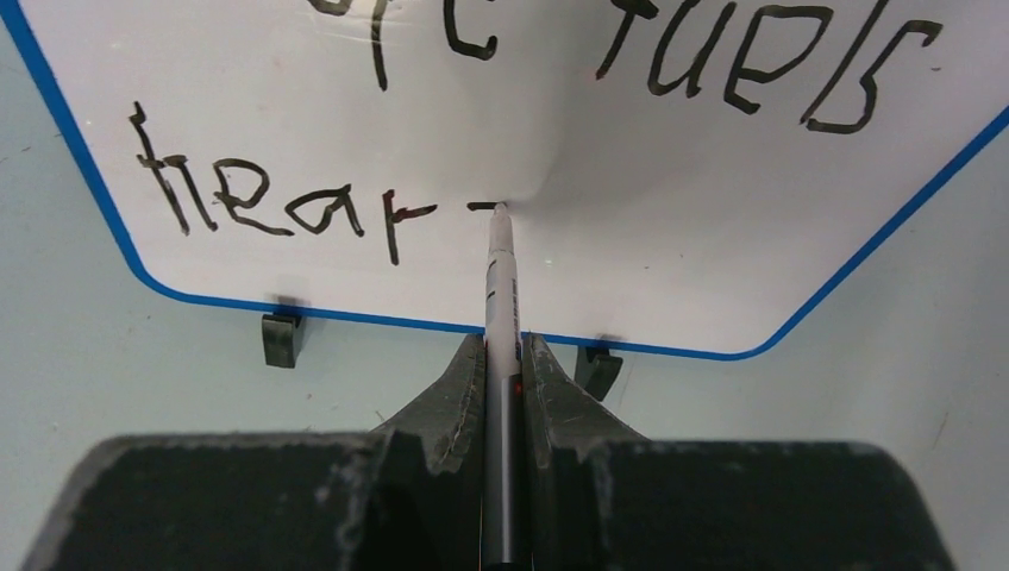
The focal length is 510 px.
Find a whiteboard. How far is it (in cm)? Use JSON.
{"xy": [709, 142], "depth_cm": 17.1}
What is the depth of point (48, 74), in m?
0.150
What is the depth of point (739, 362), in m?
0.294
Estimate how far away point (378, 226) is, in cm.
19.7
